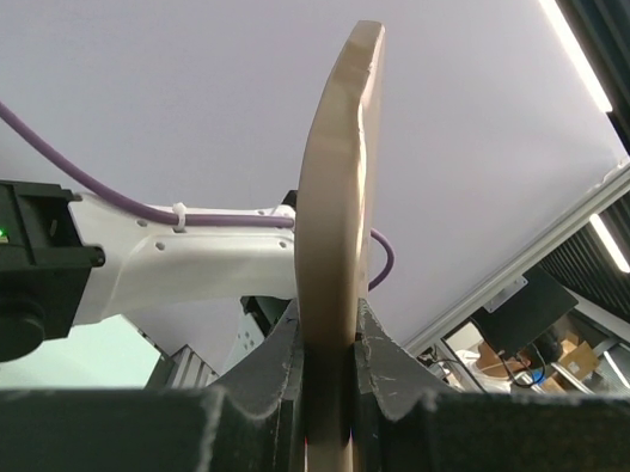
> Can you tell if the spot at 12,226 is closer to the camera than the spot at 390,166?
Yep
> At what distance from the camera does the spot at 544,301 appear?
103.4 centimeters
> Where along the depth axis is the spot at 251,402, counting from the camera?
7.0 centimeters
> is the camera less than 100 centimeters away from the spot at 84,338
Yep
